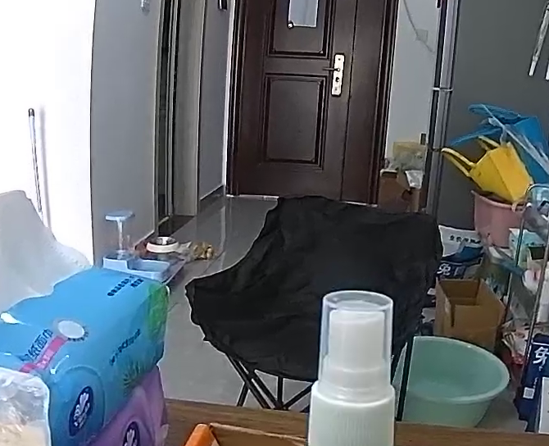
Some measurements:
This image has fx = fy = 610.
Of the point at (x=44, y=418) and the point at (x=456, y=128), the more distant from the viewpoint is the point at (x=456, y=128).
Of the point at (x=501, y=211) and the point at (x=347, y=36), the more distant from the viewpoint is the point at (x=347, y=36).
Of the point at (x=410, y=90) and the point at (x=120, y=115), the more distant from the viewpoint is the point at (x=410, y=90).
